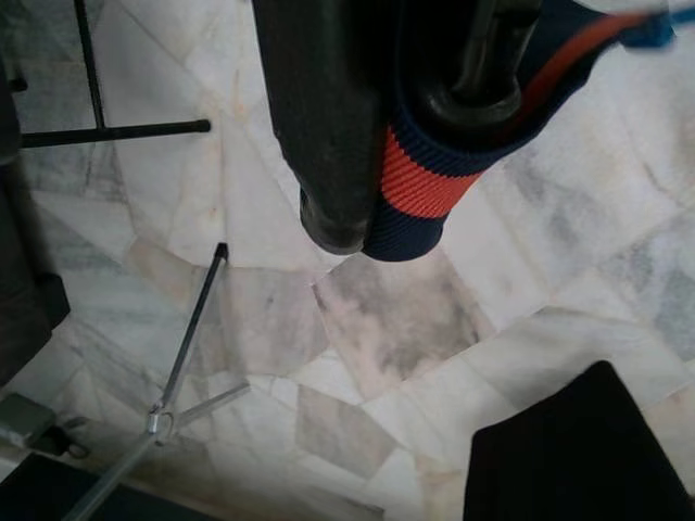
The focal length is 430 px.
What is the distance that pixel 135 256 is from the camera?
39.38 inches

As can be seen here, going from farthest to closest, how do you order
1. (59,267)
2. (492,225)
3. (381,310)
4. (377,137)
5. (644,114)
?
(59,267) > (381,310) > (492,225) > (644,114) > (377,137)

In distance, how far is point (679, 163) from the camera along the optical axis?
2.044ft

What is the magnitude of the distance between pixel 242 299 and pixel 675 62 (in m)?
0.855

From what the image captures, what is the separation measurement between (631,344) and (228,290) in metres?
0.804

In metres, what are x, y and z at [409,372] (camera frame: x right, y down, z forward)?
(0.139, 0.225, 0.941)

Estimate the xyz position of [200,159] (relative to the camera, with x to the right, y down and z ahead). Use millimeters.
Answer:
(-281, -213, 834)

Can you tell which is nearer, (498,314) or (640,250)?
(640,250)

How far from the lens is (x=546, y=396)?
0.864 metres

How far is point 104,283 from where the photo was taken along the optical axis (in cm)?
107.4

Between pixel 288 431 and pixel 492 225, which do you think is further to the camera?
pixel 288 431

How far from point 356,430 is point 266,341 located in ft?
1.056

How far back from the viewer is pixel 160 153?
853mm

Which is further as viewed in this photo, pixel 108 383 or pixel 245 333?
pixel 108 383

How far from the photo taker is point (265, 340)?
39.94 inches

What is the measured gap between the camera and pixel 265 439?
1.200 meters

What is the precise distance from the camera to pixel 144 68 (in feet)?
2.594

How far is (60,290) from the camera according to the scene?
43.76 inches

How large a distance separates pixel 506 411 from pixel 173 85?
36.51 inches

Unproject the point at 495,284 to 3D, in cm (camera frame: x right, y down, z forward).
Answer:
(27.2, 2.8, 78.6)

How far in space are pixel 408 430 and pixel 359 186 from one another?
3.445 ft

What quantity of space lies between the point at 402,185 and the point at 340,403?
1.038m

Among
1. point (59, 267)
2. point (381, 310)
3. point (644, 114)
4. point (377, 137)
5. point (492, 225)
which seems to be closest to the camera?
point (377, 137)
